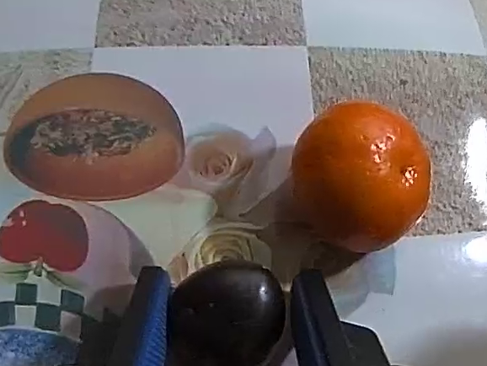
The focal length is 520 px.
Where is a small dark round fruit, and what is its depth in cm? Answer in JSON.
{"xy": [227, 310], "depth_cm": 11.2}
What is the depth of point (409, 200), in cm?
11.6
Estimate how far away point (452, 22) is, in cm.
17.0
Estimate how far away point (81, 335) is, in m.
0.12
